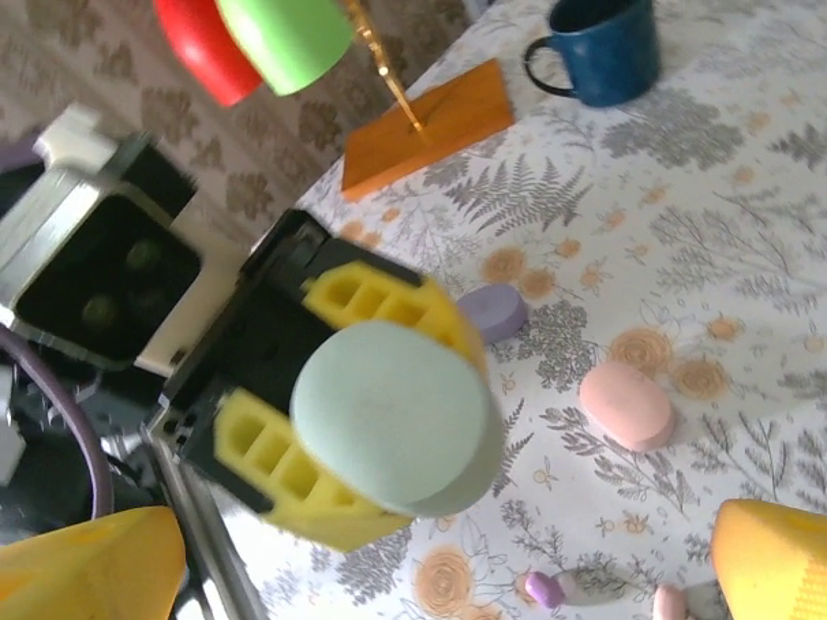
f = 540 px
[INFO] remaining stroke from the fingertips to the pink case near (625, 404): 194 mm
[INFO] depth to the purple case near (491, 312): 403 mm
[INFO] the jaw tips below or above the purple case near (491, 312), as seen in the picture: below
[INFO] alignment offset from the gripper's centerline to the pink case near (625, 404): 109 mm to the right, 102 mm down
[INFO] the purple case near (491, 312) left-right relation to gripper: right
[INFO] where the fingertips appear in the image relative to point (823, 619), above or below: above
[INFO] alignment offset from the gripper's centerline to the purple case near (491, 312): 40 mm to the right, 88 mm down
